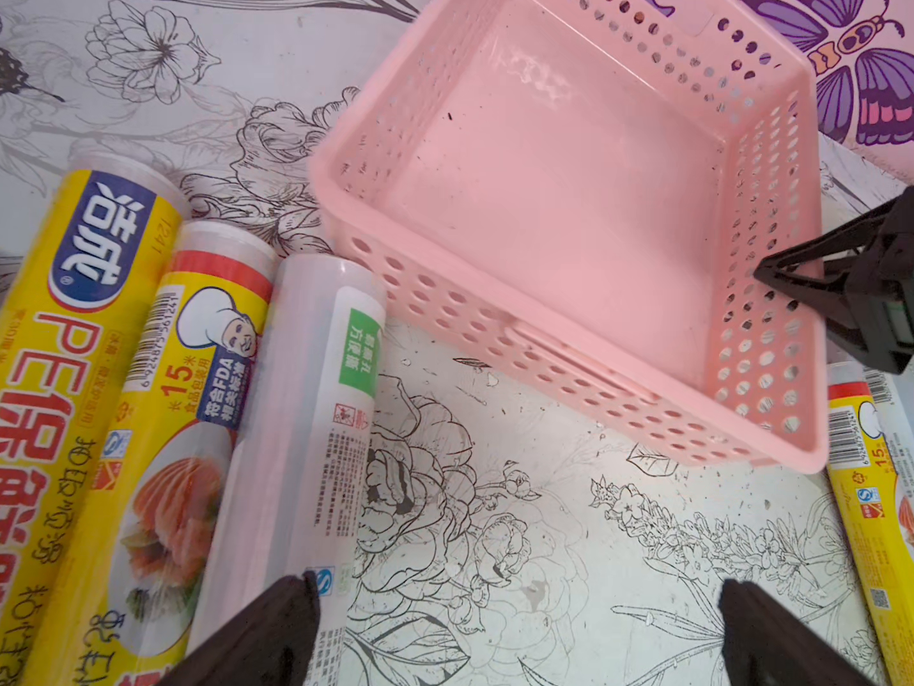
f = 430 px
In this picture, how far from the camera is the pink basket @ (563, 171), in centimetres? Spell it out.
thirty-one centimetres

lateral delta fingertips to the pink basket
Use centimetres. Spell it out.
right: three centimetres

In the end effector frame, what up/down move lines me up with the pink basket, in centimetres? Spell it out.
up: six centimetres

